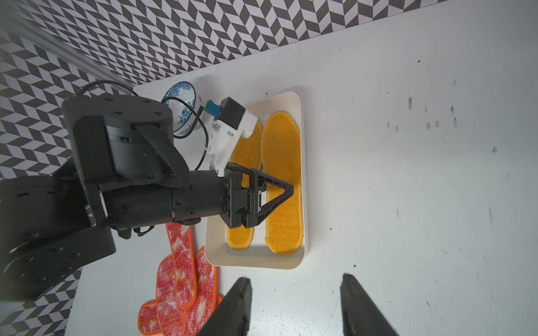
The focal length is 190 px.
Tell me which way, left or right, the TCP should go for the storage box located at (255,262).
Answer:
Left
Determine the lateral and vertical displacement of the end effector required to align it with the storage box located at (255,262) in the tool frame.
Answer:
Left: 1.7 inches, down: 6.3 inches
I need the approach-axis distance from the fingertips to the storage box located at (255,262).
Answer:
5.7 inches
